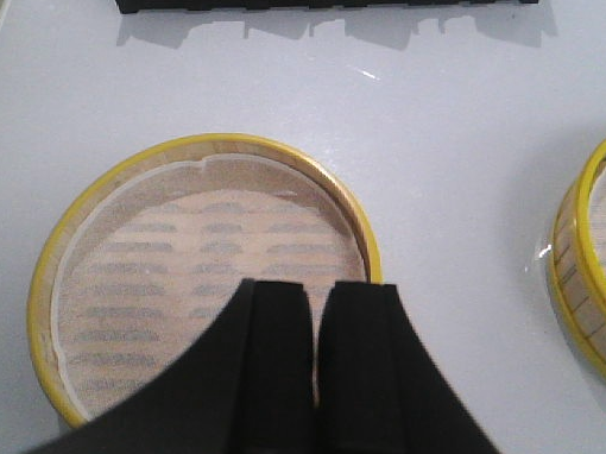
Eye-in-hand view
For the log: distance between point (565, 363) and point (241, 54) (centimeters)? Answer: Approx. 36.9 cm.
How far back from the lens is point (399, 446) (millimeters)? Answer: Approx. 74 mm.
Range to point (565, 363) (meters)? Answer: Approx. 0.387 m.
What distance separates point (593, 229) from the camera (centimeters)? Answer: Approx. 39.3 cm.
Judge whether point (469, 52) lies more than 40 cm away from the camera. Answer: Yes.
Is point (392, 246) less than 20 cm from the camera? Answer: No.
